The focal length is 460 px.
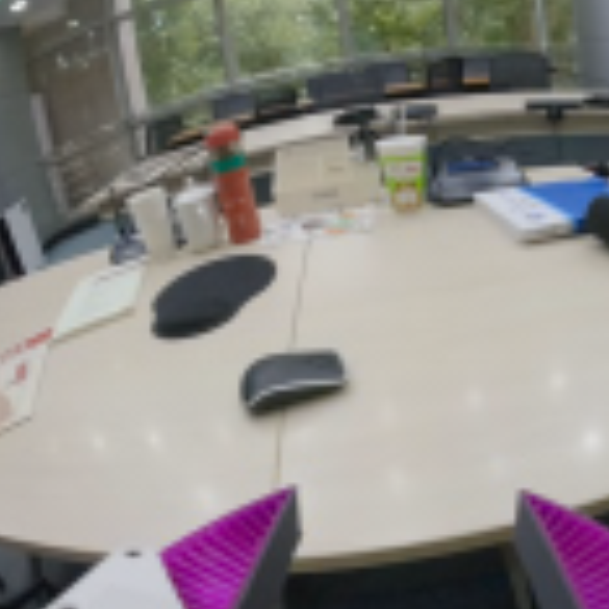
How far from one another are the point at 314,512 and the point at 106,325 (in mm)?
528

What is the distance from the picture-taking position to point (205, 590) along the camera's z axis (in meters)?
0.096

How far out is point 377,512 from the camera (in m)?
0.307

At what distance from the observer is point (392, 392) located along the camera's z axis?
415 millimetres

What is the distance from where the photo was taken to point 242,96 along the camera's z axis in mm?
4359

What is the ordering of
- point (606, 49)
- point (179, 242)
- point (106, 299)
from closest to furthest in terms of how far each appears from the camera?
point (106, 299) < point (179, 242) < point (606, 49)

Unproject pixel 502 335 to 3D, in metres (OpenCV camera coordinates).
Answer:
(0.206, 0.032, 0.446)

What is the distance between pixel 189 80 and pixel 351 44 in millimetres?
2024

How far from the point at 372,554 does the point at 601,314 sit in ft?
1.184

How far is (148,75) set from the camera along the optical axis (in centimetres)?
503.9

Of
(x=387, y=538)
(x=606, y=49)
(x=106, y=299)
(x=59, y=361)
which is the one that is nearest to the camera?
(x=387, y=538)

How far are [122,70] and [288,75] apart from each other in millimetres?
2163

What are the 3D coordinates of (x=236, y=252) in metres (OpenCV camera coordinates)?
(-0.127, -0.096, 0.835)

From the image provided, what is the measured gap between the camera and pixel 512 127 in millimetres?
1762

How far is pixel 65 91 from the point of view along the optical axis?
4859 mm

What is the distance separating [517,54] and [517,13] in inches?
108.66

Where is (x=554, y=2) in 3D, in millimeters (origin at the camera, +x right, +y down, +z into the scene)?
(2976, -4103, 4333)

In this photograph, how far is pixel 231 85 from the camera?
5.130 m

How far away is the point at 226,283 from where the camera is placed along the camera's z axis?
713 mm

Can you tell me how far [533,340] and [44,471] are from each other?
563 mm

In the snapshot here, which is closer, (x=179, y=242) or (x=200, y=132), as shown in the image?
(x=179, y=242)

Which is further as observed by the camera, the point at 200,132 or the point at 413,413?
the point at 200,132

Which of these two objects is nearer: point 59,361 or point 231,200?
point 59,361
